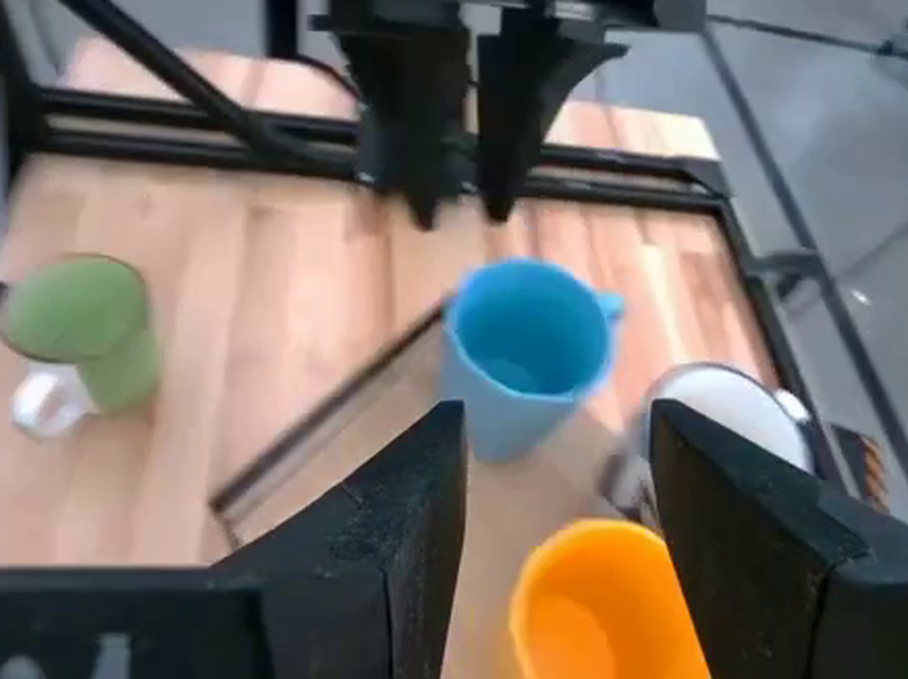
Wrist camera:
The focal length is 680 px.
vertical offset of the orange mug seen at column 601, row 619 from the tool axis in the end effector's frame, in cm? down 21.6 centimetres
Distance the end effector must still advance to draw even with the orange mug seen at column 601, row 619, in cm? approx. 17.3 centimetres
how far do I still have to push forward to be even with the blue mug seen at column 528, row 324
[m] approx. 0.274 metres
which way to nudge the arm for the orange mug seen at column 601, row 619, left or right right
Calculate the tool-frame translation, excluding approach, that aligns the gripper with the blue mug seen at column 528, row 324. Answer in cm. right 0.5 centimetres, down 9.3 centimetres
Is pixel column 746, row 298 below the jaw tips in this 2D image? no
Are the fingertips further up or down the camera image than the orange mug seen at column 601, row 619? up
